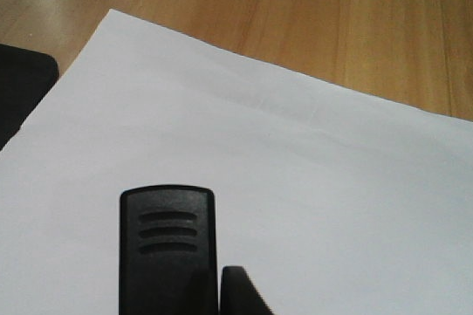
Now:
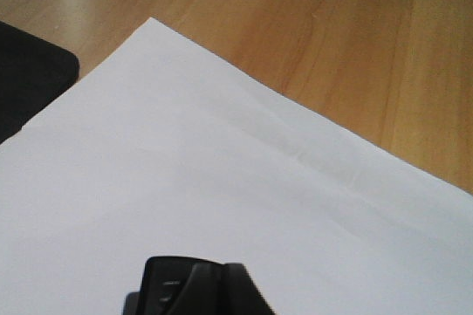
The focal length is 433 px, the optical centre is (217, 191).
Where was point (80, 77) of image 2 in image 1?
[60, 74]
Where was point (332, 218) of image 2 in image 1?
[296, 153]
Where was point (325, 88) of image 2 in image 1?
[279, 39]
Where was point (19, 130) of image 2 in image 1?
[19, 129]
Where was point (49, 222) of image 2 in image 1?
[58, 199]
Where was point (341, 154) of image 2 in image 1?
[299, 96]
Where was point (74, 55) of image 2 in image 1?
[51, 56]
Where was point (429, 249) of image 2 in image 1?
[384, 163]
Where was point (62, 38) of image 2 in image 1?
[38, 44]
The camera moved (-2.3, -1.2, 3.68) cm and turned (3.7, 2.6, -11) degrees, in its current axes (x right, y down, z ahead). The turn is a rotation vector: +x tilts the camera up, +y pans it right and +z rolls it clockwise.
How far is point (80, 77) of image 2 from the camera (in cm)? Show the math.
Same point in image 1: (60, 74)
Lens distortion: small
With the camera's turn undone = (60, 74) rotated by (-3.7, -2.6, 11) degrees = (63, 72)
Shift in x = 63 - 80 = -17 px
Pixels from centre = 63 - 217 = -154 px
Depth = (focal length * move right - pixels from centre * move ahead) / shift = (433 * (-2.3) - (-154) * 3.68) / (-17) = (-995.9 - (-566.72)) / (-17) = -429.18 / (-17) = 25.2 cm
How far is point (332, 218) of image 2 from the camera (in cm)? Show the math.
Same point in image 1: (296, 153)
Lens distortion: small
With the camera's turn undone = (296, 153) rotated by (-3.7, -2.6, 11) degrees = (279, 195)
Shift in x = 279 - 332 = -53 px
Pixels from centre = 279 - 217 = 62 px
Depth = (focal length * move right - pixels from centre * move ahead) / shift = (433 * (-2.3) - 62 * 3.68) / (-53) = (-995.9 - 228.16) / (-53) = -1224.06 / (-53) = 23.1 cm
